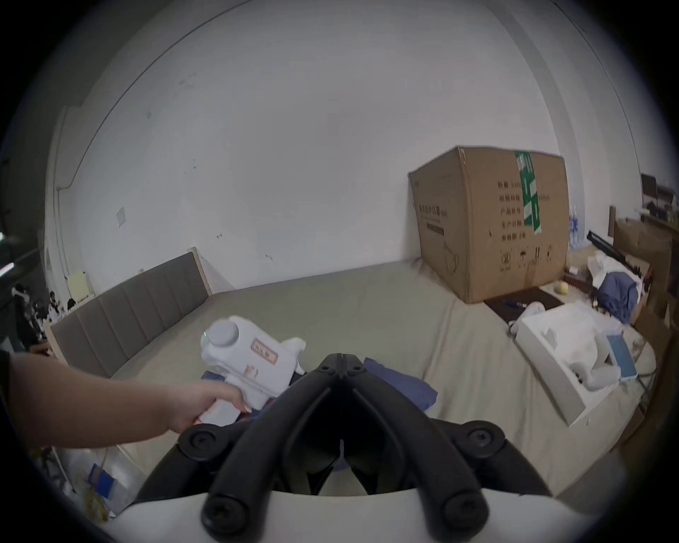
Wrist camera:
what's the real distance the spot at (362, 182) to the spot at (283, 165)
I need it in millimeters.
473 mm.

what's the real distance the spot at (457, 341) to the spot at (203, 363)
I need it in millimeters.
778 mm.

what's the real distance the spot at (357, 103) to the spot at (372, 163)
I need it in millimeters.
396 mm.

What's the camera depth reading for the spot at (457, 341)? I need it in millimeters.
436 mm.

